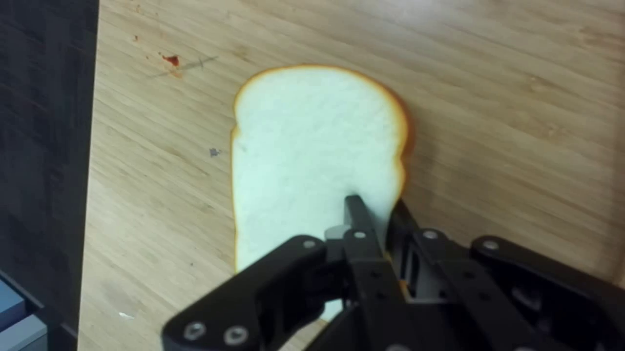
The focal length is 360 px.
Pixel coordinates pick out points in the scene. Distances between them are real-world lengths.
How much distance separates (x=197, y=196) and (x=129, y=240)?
10.6 centimetres

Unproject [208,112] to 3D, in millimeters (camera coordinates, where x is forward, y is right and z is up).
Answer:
(247, -72, 45)

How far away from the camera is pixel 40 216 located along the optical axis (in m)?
2.160

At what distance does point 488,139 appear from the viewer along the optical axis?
17.6cm

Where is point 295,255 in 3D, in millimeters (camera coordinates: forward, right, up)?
(113, -5, -25)

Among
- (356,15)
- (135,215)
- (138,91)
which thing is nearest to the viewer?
(356,15)

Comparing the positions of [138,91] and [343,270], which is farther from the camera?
[138,91]

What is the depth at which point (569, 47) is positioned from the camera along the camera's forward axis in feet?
0.500

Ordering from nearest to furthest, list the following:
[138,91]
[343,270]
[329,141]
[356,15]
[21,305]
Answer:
[343,270] < [329,141] < [356,15] < [138,91] < [21,305]

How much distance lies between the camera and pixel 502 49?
0.163 metres

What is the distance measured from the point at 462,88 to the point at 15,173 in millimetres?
2706

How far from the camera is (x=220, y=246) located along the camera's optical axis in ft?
0.919

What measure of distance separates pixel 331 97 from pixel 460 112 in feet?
0.219

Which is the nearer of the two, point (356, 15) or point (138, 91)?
point (356, 15)

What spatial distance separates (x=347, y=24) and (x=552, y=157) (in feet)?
0.392

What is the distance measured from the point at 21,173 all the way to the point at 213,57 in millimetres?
2502

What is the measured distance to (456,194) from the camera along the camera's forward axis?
19.1cm

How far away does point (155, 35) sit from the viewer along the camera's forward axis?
0.815 ft

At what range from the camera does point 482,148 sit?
17.9 centimetres

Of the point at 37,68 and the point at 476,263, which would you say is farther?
the point at 37,68

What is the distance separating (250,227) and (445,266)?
115mm

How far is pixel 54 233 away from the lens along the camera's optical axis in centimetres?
214.6

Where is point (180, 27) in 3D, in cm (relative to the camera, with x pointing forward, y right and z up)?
(23.6, -8.6, 9.9)
